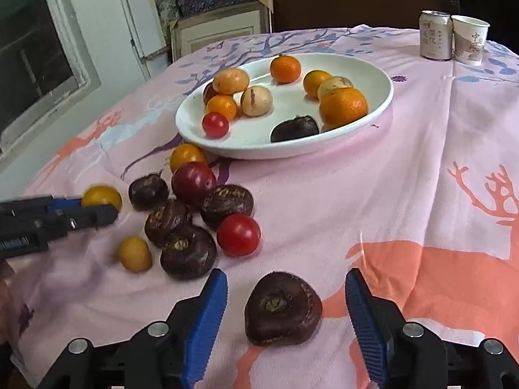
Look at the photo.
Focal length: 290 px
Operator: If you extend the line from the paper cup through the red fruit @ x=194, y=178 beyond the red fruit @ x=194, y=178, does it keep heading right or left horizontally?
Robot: left
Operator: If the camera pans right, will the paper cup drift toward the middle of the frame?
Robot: yes
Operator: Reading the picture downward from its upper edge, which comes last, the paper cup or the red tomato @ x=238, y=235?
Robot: the red tomato
